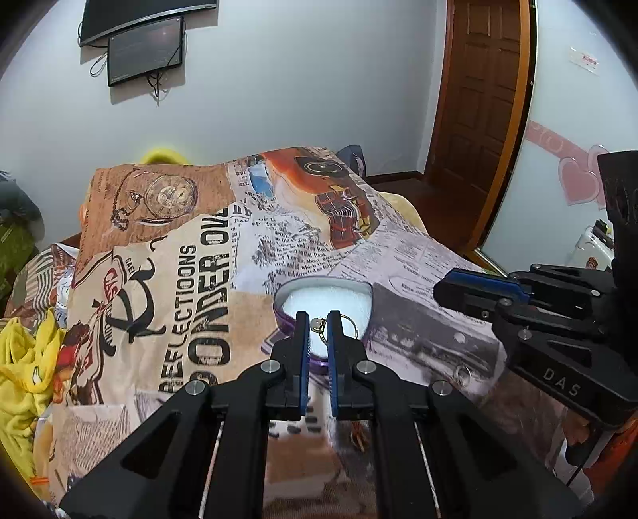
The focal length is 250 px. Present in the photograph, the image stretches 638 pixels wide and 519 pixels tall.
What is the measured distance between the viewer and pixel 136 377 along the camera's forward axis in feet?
0.49

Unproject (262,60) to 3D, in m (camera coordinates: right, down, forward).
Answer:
(-0.305, -1.054, 0.973)

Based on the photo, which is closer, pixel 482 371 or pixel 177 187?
pixel 482 371

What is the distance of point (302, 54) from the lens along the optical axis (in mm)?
1041

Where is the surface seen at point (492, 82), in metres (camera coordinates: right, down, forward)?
(1.235, -1.245, 1.077)

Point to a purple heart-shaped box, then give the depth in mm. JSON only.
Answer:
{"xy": [286, 316], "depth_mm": 222}

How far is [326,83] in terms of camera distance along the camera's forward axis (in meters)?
1.23

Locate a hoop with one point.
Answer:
[351, 324]

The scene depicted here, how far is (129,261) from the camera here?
1.105 feet

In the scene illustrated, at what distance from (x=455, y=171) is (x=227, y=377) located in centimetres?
210.5

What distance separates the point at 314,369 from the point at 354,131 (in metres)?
1.68

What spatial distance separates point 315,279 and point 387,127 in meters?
1.81

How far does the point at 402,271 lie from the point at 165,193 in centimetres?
50.5

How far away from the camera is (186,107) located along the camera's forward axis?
95.1cm

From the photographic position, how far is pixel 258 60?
966mm

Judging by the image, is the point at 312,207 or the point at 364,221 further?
the point at 312,207

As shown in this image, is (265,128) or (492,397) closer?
(492,397)

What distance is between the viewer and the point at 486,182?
147.7cm

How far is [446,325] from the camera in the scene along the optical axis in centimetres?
23.5
